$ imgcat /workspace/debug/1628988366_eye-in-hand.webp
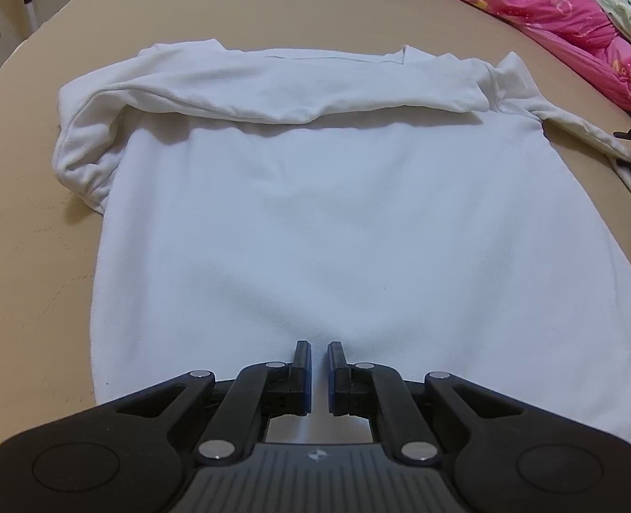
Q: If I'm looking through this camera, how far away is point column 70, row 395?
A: 154 mm
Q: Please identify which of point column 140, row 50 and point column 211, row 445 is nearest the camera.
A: point column 211, row 445
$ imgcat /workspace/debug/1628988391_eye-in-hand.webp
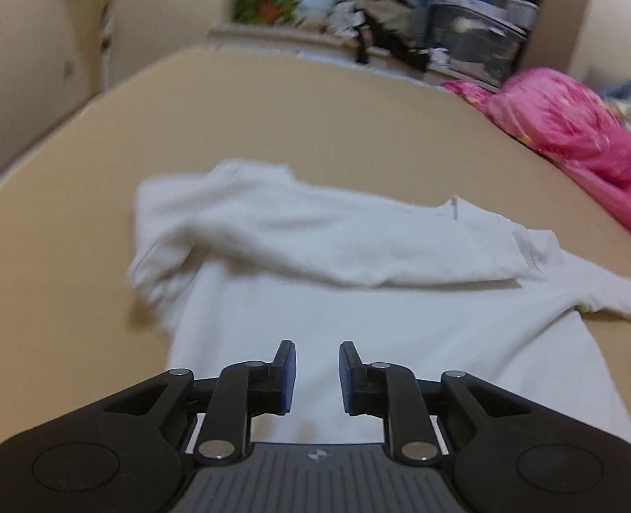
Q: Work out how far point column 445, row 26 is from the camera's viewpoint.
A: 1922 mm
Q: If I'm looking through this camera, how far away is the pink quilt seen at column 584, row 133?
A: 880 mm
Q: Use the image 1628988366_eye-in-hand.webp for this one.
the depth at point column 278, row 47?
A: 404 mm
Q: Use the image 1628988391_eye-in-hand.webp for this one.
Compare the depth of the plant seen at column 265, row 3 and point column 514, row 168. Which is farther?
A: the plant seen at column 265, row 3
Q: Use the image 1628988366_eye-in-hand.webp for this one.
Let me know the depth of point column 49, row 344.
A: 167 mm
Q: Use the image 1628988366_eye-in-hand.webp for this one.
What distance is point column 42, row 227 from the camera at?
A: 212 mm
